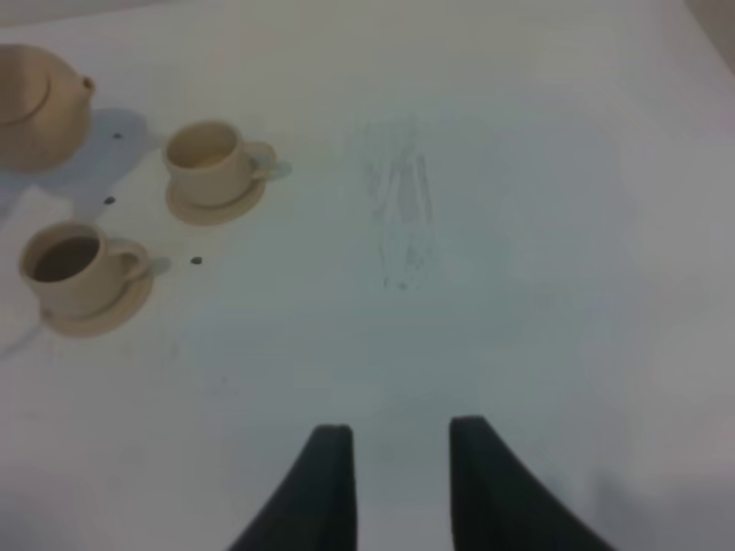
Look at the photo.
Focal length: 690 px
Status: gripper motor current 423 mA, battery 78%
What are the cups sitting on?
Saucers
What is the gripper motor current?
423 mA
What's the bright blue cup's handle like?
No cup is blue; they're tan
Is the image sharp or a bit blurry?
A bit blurry
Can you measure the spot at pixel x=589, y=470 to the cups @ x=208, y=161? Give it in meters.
0.301 m
